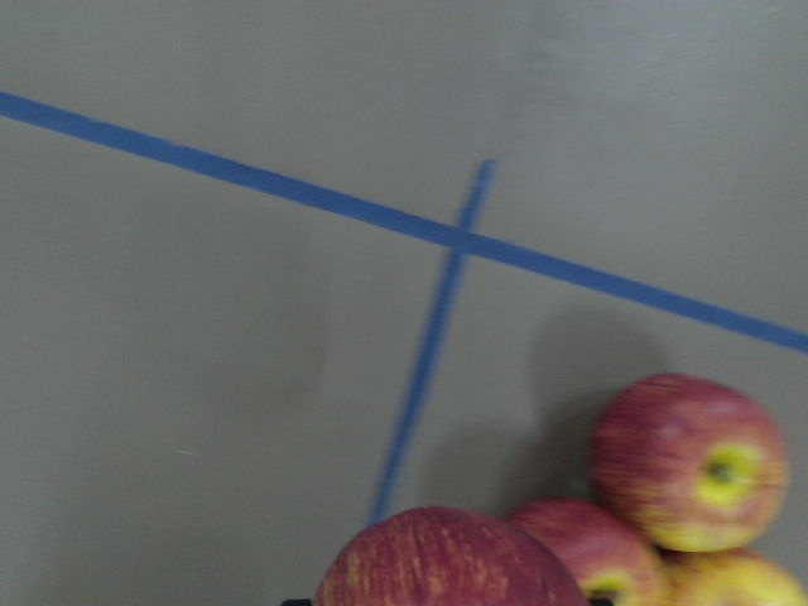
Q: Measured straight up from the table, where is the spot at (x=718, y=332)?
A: 0.0 cm
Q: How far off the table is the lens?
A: 26.0 cm
